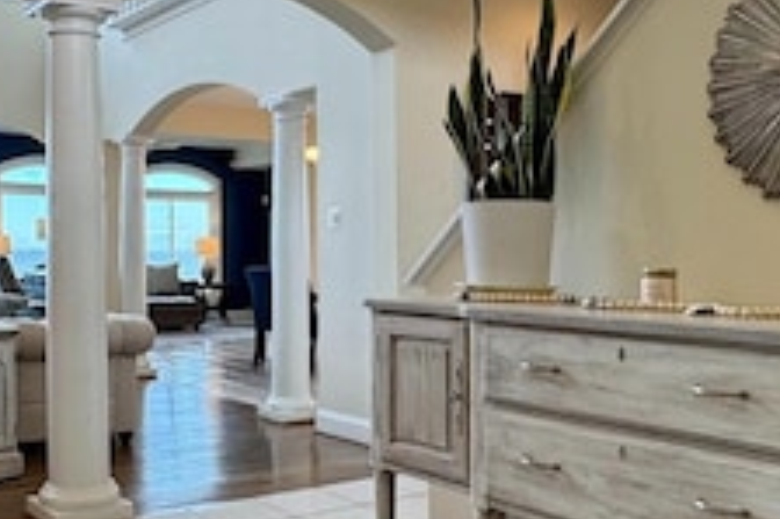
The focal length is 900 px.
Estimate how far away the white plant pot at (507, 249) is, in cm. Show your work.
Edges: (461, 241), (554, 241)
Physical size ≈ 24.7 cm
Size in the image = 554 − 461 = 93 px
Depth = focal length × physical size ÷ size in the image = 900 × 24.7 ÷ 93 = 239.0 cm
